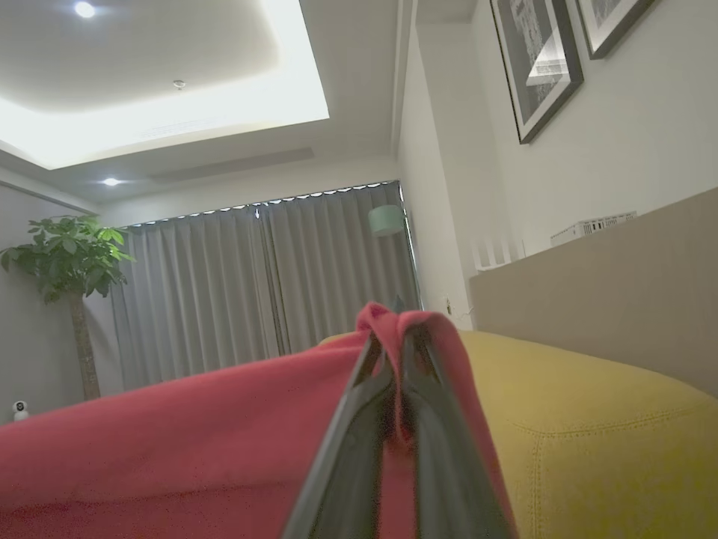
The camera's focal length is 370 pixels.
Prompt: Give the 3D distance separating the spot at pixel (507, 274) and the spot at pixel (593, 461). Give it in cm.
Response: Approx. 86.8 centimetres.

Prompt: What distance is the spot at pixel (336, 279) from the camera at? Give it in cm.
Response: Approx. 370.9 centimetres.

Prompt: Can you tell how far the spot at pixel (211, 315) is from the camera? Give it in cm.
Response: Approx. 372.2 centimetres.

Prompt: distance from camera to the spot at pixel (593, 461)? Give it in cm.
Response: Approx. 34.0 centimetres.

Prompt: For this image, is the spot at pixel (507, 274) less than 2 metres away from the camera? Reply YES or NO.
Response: YES.

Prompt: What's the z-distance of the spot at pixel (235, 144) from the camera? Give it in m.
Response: Approx. 3.315 metres.

